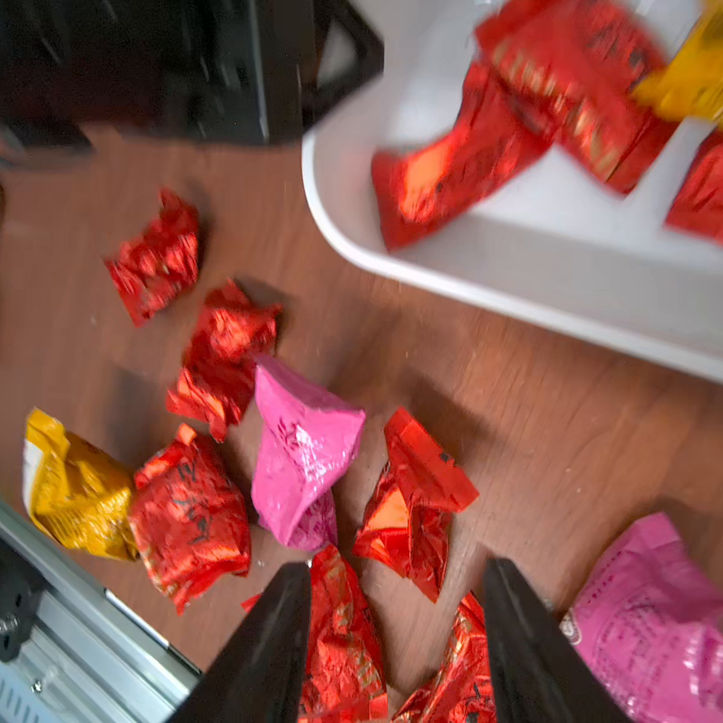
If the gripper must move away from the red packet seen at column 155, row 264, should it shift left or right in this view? Right.
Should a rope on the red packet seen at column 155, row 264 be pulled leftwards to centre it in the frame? No.
